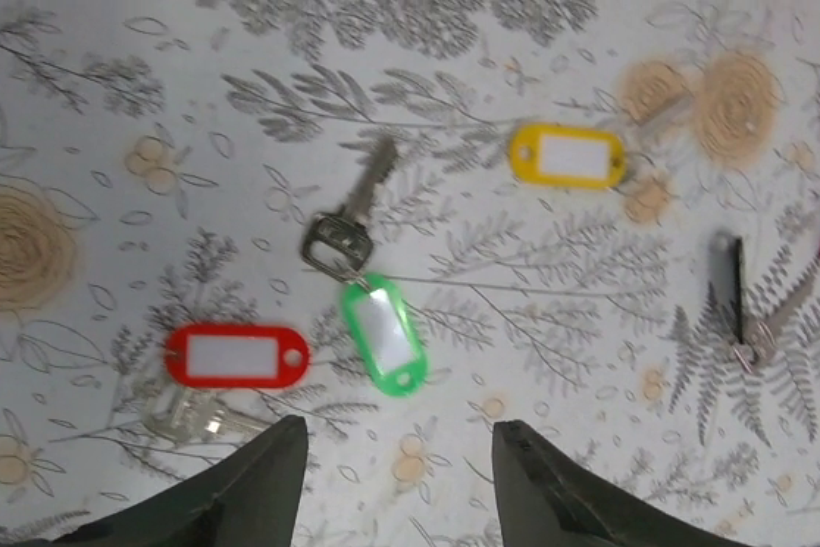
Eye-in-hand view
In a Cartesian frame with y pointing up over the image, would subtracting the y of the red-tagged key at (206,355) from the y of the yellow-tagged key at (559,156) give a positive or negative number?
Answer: positive
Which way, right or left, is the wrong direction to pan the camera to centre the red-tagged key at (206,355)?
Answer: right
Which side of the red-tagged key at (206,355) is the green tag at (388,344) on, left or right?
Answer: right
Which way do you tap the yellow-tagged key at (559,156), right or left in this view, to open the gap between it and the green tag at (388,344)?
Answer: right
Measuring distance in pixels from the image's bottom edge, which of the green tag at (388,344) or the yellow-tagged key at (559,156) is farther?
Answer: the yellow-tagged key
